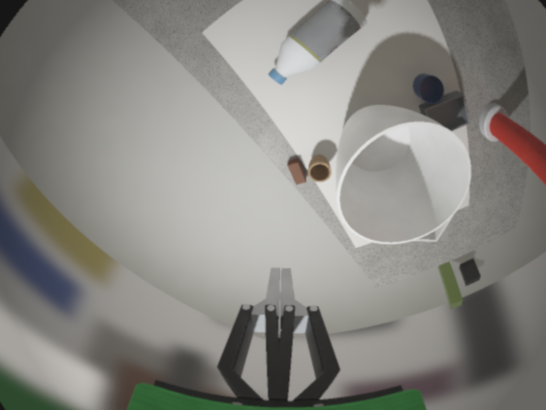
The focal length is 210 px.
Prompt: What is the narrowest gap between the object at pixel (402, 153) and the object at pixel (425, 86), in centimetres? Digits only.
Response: 4.3

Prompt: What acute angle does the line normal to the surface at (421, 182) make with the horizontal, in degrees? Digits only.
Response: 10

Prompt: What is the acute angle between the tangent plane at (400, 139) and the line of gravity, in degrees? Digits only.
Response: 90

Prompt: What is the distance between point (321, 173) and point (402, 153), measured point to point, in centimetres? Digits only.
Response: 18.3

